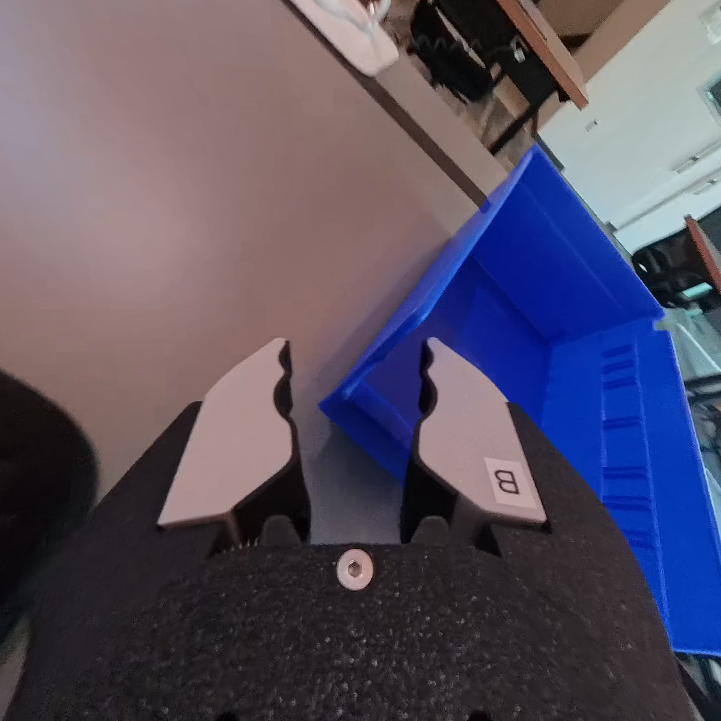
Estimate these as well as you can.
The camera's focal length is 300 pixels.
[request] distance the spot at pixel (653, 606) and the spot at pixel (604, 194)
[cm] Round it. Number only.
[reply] 519
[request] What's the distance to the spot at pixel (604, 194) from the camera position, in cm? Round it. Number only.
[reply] 375
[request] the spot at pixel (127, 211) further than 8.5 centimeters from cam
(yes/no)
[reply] yes
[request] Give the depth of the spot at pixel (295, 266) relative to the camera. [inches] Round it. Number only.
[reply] 8
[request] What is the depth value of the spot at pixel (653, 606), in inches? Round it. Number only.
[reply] 2
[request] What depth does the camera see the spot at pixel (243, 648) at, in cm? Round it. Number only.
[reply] 4
